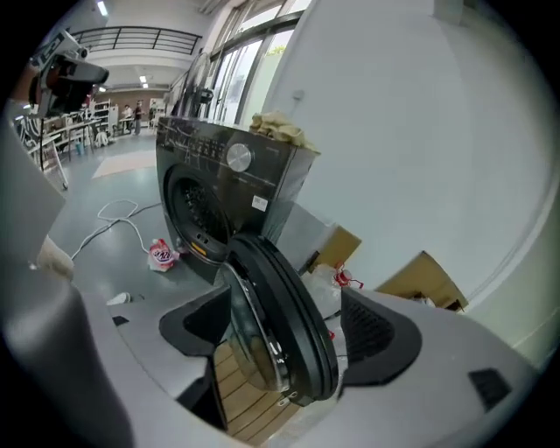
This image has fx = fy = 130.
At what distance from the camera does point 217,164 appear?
31.4 cm
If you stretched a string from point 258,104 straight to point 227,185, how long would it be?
195.8 cm
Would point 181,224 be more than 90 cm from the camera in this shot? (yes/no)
no
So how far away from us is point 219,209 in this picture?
40.0 cm
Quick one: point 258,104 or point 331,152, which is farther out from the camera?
point 258,104
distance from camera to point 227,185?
33.8 cm
